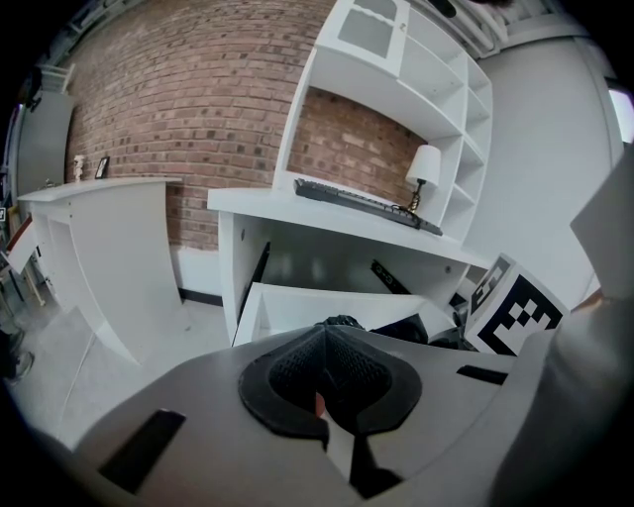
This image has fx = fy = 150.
Query: checking depth order, pixel <265, 126> or the spot near <298, 302> nearer the camera?
Result: the spot near <298, 302>
Query: how far away is pixel <423, 277> from the camera in this shot
Roughly is fine.
Result: 317 millimetres
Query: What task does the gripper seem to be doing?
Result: Reaching toward an open drawer
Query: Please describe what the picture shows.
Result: A wide-angle view past a gripper shows a white desk with shelves, a keyboard and a small lamp, set against a brick wall.
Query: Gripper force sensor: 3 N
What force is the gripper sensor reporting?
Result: 3 N
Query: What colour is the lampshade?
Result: The lampshade is white.
